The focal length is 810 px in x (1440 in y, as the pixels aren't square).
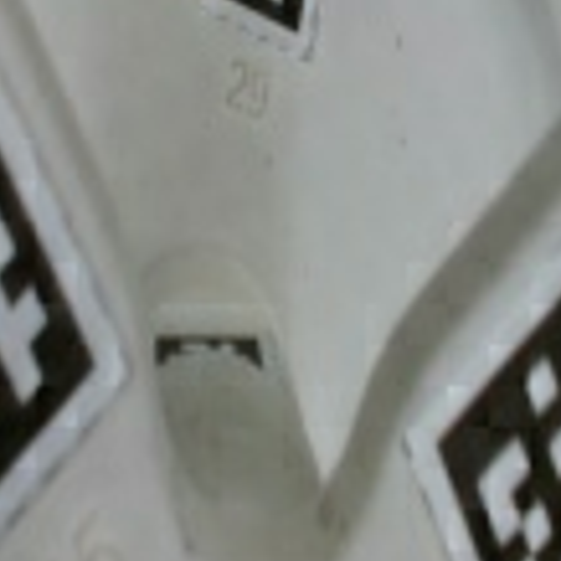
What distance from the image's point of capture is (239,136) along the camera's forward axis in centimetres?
18.6

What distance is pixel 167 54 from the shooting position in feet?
0.60

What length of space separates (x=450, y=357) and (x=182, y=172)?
11.2cm

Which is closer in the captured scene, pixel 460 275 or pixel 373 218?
pixel 460 275

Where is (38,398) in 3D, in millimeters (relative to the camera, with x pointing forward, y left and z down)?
(80, 24, 7)

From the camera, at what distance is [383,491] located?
0.08 metres

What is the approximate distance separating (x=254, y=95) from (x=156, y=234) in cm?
2.9

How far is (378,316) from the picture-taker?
19.4 cm

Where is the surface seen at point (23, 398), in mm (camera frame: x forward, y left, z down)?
(80, 26, 7)

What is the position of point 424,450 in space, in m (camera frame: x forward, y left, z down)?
(0.083, -0.015, 0.010)

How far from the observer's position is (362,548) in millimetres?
83

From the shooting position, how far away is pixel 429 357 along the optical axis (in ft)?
0.27

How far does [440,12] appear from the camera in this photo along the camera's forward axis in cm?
18.6

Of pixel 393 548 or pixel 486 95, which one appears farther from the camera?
pixel 486 95

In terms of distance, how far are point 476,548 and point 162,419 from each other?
0.110ft

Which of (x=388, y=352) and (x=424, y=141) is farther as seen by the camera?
(x=424, y=141)

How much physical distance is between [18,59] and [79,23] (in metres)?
0.11

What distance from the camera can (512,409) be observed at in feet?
0.27

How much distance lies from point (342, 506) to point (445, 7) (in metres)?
0.11

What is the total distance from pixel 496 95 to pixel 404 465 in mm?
118

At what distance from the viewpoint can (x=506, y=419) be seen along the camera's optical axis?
0.08m
